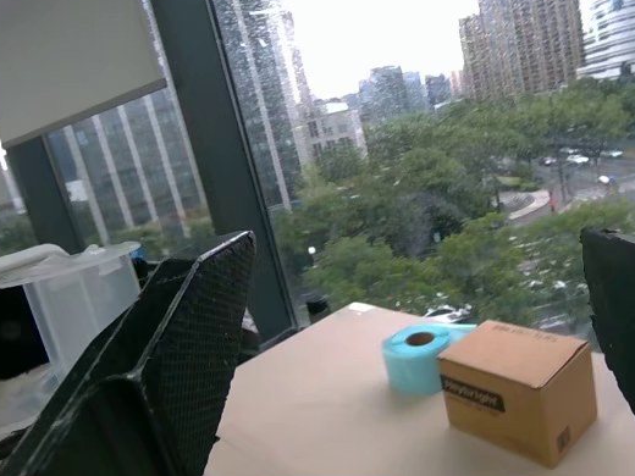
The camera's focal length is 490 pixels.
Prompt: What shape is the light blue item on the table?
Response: A cylindrical roll

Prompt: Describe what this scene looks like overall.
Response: A table stands beside large windows, with a small package and a roll of material on it and a clear plastic container off to the left. Outside are green trees, a road with cars and tall city buildings. Black gripper fingers reach in from both sides of the view.

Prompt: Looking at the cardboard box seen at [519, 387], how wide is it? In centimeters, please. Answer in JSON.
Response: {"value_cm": 15.3}

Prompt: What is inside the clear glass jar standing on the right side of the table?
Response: There is no glass jar there; the item on the right side of the table is a brown cardboard box.

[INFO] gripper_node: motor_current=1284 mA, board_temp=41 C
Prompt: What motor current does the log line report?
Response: The log line reports a motor current of 1284 mA.

